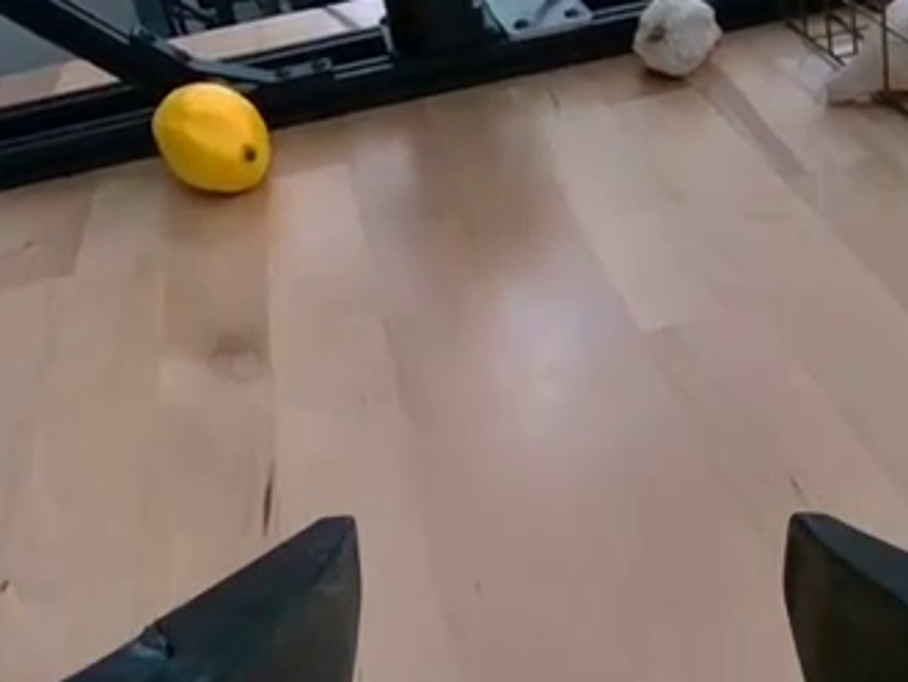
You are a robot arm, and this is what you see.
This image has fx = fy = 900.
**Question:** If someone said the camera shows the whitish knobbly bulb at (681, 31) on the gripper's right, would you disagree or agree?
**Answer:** agree

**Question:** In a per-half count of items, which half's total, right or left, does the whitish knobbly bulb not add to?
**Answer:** left

